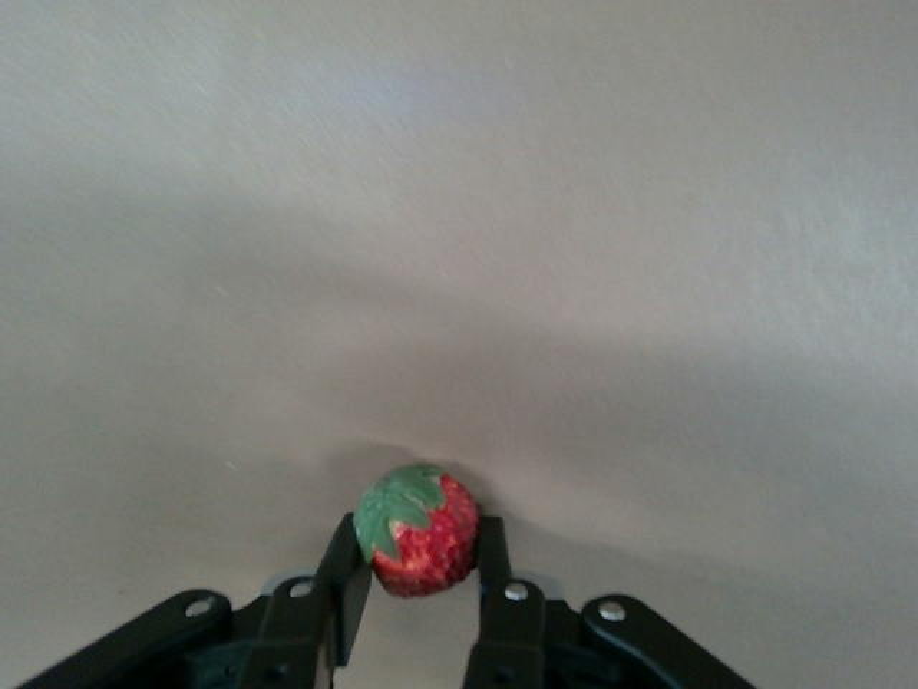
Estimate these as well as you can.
Question: What's the strawberry's width? Give it in cm.
Answer: 3.1 cm.

